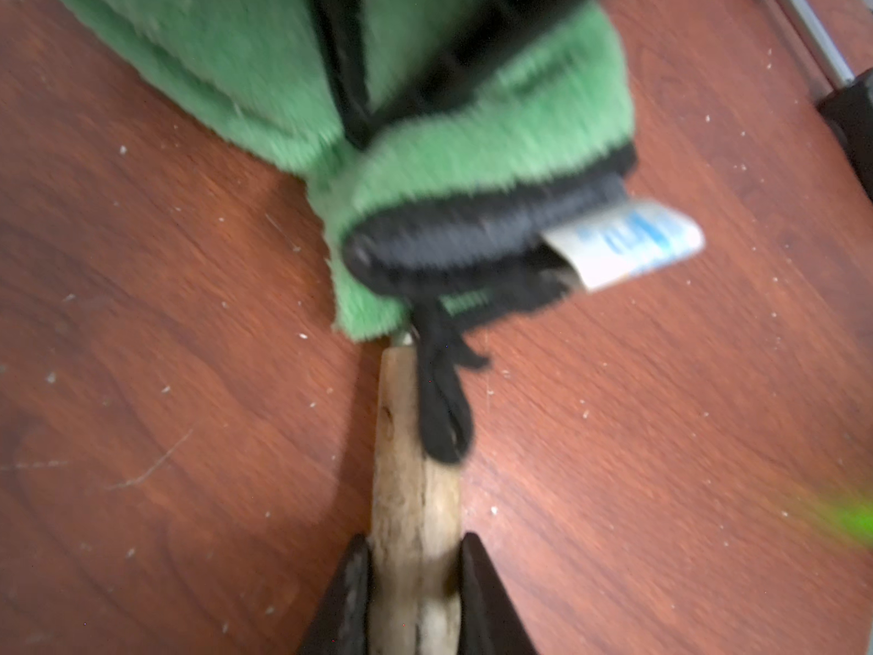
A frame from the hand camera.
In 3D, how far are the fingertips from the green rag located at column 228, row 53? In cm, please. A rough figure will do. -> It's 12 centimetres.
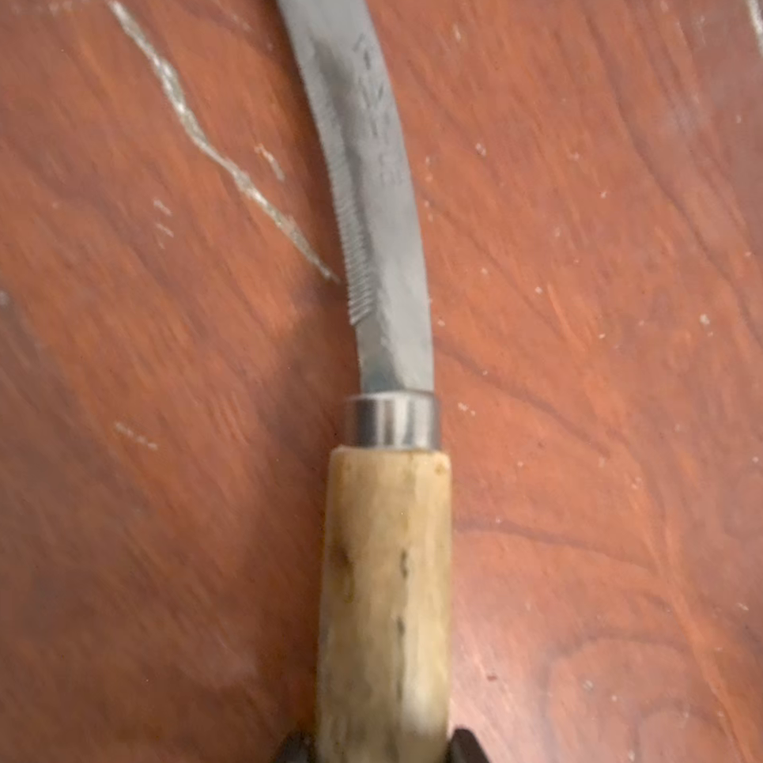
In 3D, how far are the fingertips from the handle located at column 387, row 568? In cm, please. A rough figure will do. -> It's 4 centimetres.
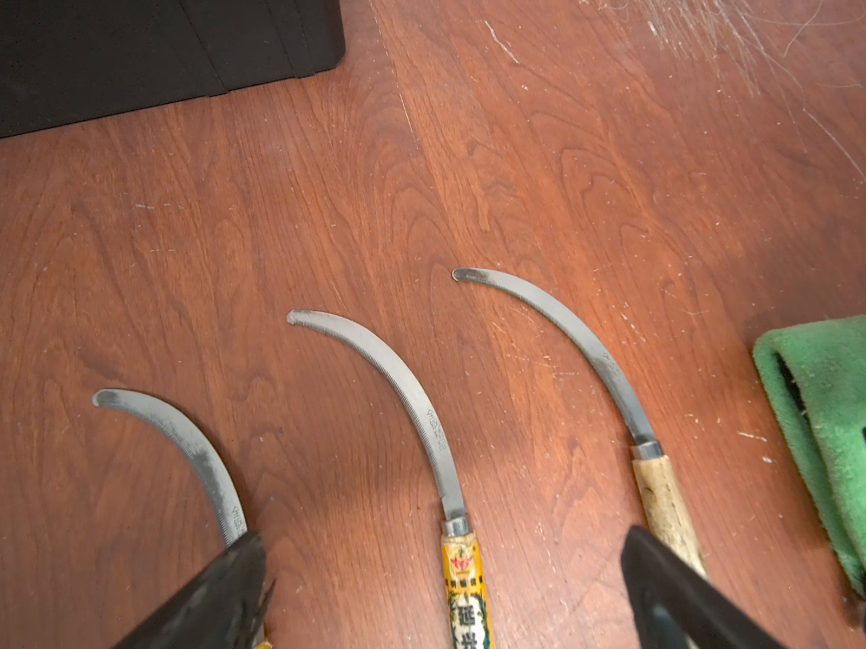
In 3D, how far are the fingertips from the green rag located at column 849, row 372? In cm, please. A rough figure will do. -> It's 27 centimetres.
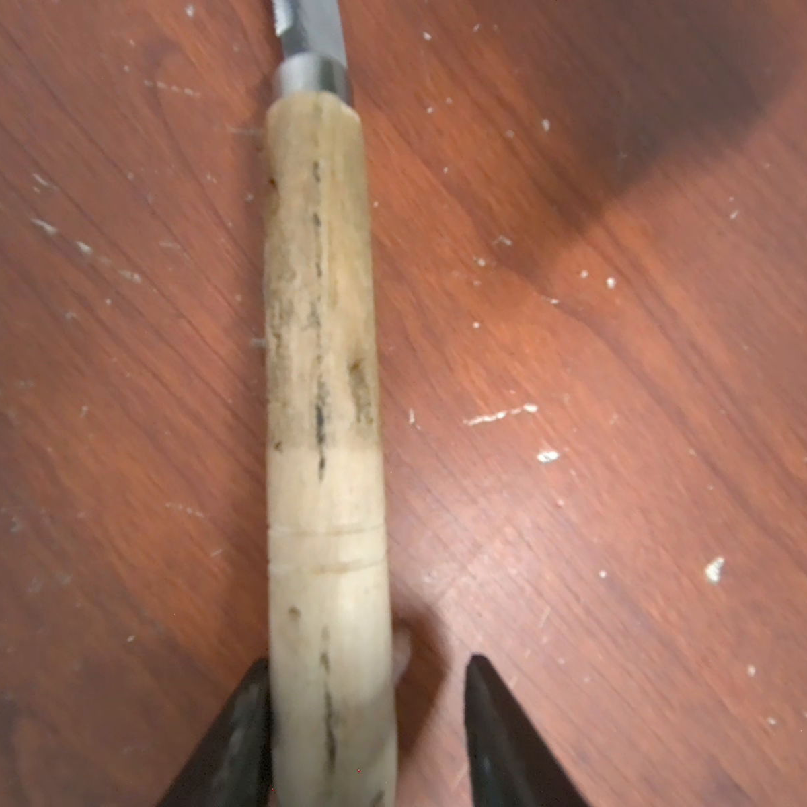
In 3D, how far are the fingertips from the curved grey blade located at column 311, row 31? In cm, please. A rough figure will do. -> It's 13 centimetres.
